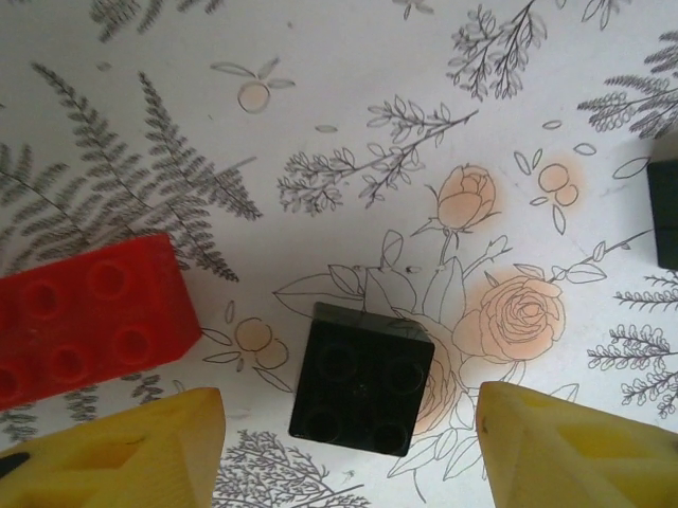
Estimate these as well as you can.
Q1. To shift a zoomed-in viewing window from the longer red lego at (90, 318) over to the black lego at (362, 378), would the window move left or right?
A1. Right.

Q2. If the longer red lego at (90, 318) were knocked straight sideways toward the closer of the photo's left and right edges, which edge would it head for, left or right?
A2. Left.

